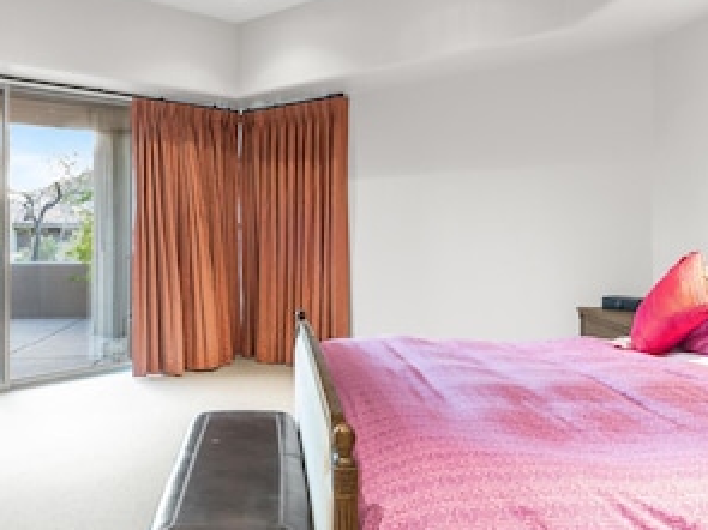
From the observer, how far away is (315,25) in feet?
14.8

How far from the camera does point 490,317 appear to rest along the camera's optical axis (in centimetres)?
454

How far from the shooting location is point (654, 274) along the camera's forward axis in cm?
393

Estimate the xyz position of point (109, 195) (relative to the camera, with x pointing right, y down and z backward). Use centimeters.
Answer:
(-204, -59, -488)

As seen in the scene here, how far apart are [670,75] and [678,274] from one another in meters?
1.42

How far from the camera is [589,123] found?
4094mm

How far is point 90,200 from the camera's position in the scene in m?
4.80

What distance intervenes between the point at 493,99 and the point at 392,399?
9.82 ft

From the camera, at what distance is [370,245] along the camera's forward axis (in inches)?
197

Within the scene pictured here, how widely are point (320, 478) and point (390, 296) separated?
329 centimetres

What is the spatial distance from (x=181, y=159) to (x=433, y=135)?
2.04 m

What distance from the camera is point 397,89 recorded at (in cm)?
482

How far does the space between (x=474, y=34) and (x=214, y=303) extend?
294cm

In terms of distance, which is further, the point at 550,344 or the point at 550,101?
the point at 550,101

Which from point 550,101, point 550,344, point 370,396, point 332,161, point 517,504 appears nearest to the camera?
point 517,504

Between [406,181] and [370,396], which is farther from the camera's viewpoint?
[406,181]

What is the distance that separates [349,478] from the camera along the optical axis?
4.37 ft

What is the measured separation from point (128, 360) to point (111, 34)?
2.64 meters

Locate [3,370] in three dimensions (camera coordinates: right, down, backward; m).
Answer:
(-2.54, 0.75, -4.25)

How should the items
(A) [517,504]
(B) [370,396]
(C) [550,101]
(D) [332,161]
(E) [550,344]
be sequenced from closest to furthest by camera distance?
(A) [517,504] < (B) [370,396] < (E) [550,344] < (C) [550,101] < (D) [332,161]

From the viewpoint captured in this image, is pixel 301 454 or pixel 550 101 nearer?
pixel 301 454

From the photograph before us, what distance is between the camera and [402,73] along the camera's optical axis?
4.39 metres

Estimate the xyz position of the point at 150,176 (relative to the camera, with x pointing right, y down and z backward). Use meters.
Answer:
(-1.66, -0.73, -4.79)
